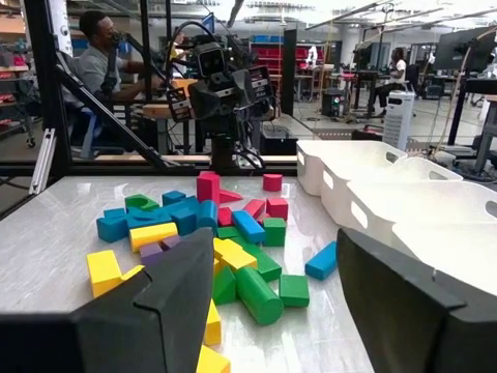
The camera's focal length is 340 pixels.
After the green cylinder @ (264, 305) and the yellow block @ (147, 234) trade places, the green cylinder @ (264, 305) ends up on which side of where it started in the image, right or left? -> left
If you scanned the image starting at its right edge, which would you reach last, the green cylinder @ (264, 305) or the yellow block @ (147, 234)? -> the yellow block
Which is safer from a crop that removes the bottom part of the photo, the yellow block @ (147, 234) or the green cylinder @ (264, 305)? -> the yellow block
